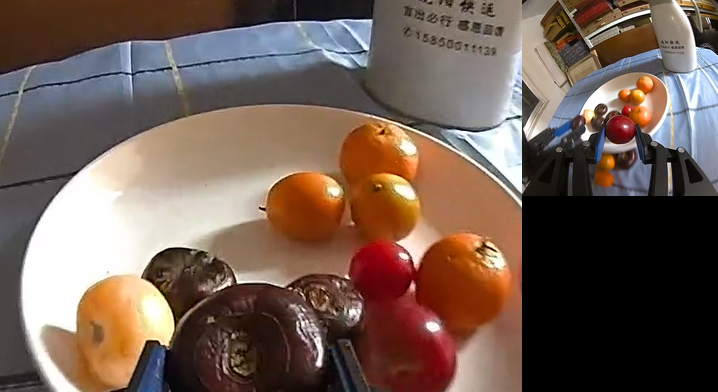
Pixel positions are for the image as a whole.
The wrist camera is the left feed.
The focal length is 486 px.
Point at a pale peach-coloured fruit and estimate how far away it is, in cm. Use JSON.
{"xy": [125, 332], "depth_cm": 16.9}
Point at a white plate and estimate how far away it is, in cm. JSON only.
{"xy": [111, 222], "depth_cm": 25.7}
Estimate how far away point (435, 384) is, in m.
0.160
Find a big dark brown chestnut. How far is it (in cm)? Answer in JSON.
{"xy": [249, 363], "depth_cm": 11.1}
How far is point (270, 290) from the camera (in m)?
0.121
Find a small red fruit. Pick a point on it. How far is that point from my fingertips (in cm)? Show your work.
Where the fingertips would meet: pixel (244, 361), depth ≈ 13.1 cm
Small red fruit: pixel (381, 270), depth ≈ 20.8 cm
Forward = object depth - fingertip depth = 20.8 - 13.1 = 7.7 cm
Right of the fingertips ≈ 6.0 cm
Down from the fingertips ≈ -1.9 cm
Total distance = √(forward² + right² + down²) = √(7.7² + 6.0² + (-1.9)²) = 9.9 cm
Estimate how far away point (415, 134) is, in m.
0.294
